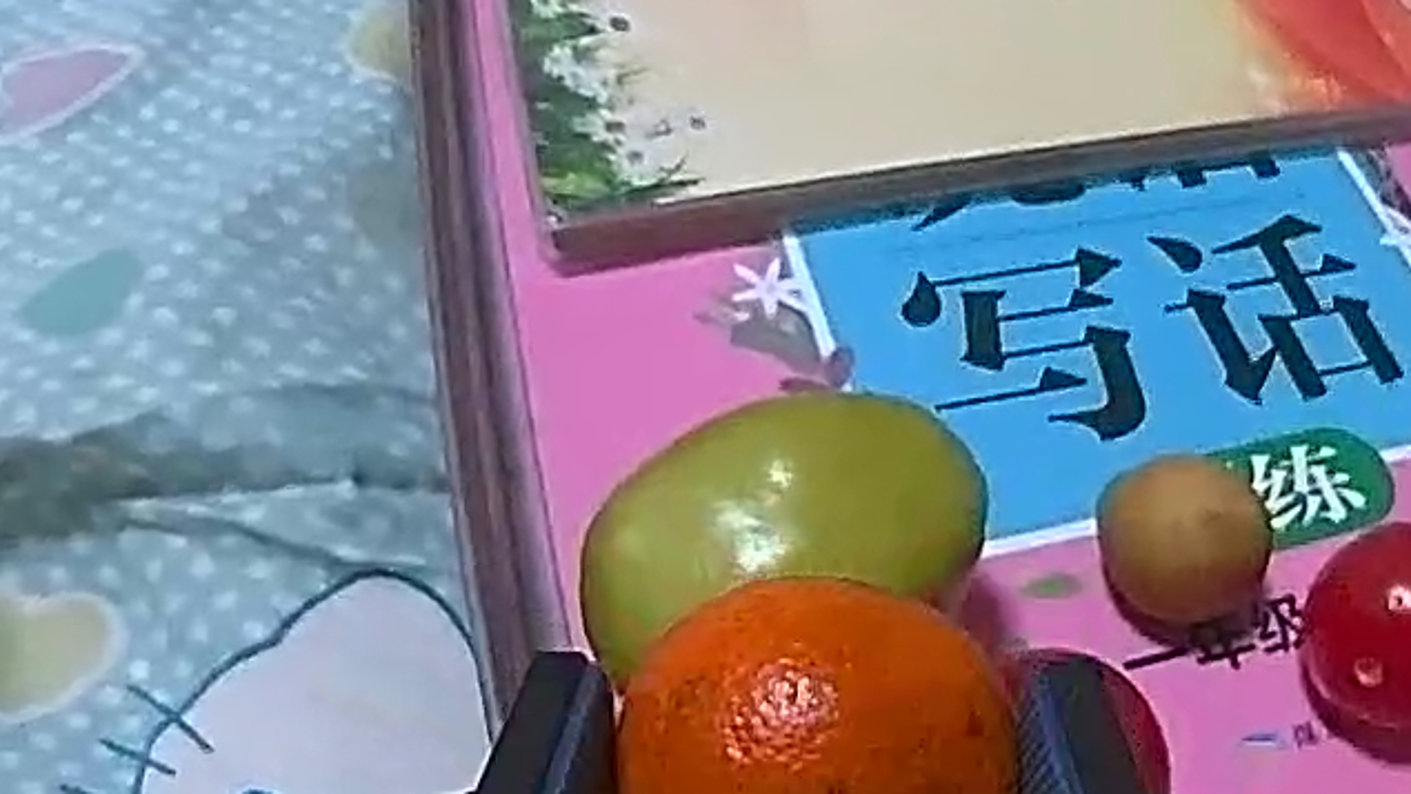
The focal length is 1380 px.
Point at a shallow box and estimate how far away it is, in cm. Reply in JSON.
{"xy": [441, 70], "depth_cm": 22.3}
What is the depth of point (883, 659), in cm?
11.5
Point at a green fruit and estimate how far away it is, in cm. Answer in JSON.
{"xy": [781, 514], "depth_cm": 15.5}
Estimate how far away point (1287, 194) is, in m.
0.251
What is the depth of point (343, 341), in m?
0.202
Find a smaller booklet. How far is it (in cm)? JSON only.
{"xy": [969, 3], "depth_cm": 26.6}
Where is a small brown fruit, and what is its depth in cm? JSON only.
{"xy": [1185, 537], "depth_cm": 17.9}
